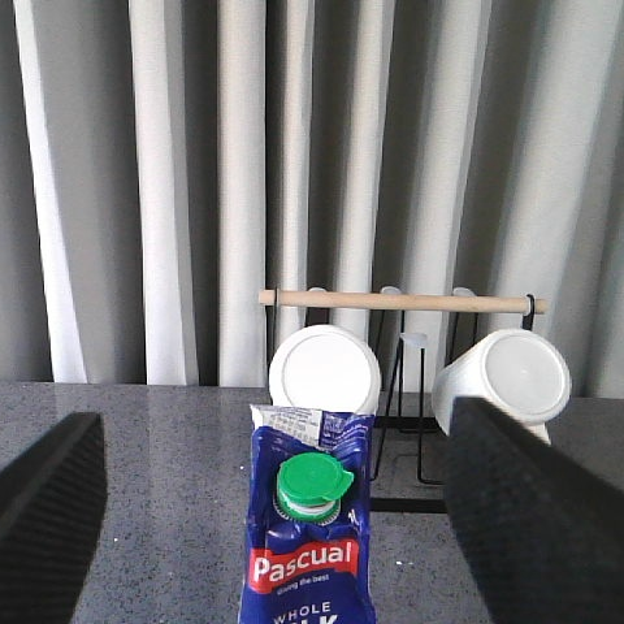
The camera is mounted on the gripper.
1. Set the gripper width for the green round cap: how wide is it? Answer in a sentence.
The span of the green round cap from edge to edge is 31 millimeters.
